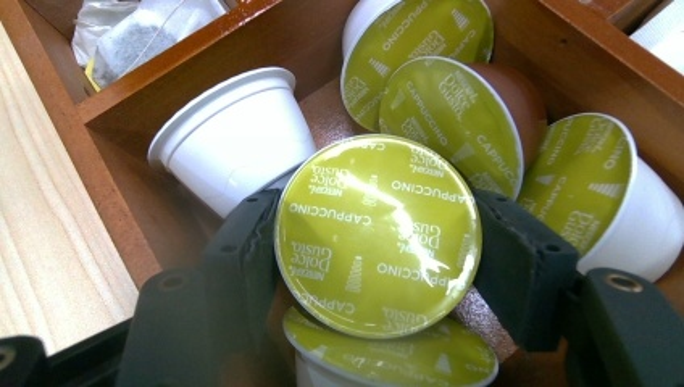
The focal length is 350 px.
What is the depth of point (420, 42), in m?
0.109
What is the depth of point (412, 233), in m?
0.076
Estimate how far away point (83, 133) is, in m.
0.093
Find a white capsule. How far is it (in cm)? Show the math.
Pixel: (229, 137)
Edge pixels: (180, 178), (295, 97)
Apparent span = √((295 − 180)² + (178 − 97)²) = 141 px
Real span ≈ 4.2 cm
Distance = focal length × real span / apparent span = 350 × 4.2 / 141 = 10.4 cm
